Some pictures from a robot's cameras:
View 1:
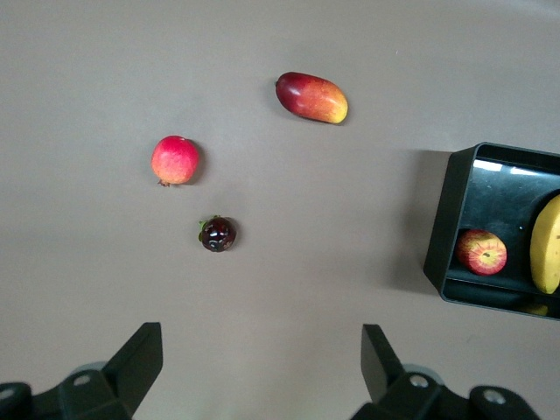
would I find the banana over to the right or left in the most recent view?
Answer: Right.
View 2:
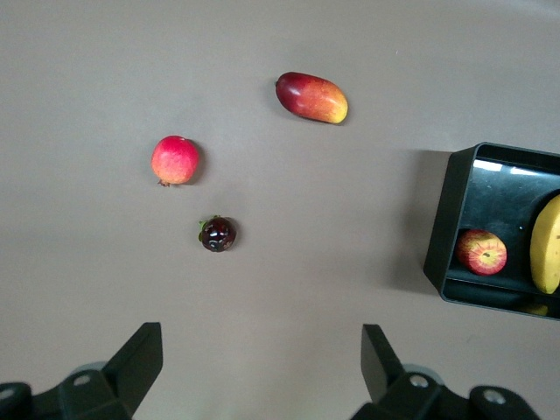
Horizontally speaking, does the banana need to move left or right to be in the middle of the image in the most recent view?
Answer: Left.
